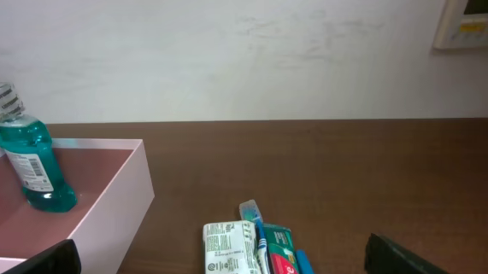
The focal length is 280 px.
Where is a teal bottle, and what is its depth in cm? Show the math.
Pixel: (20, 132)
Endpoints: (8, 158), (50, 136)
Size in the image = sqrt((50 - 8)**2 + (158 - 136)**2) = 47 px
Real size ~ 5.7 cm
Depth = focal length * real size / size in the image = 280 * 5.7 / 47 = 34.0 cm
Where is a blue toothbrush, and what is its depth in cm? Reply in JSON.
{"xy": [249, 212], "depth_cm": 34.5}
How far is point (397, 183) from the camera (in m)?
0.40
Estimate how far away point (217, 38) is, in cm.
54.9
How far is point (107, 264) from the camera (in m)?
0.27
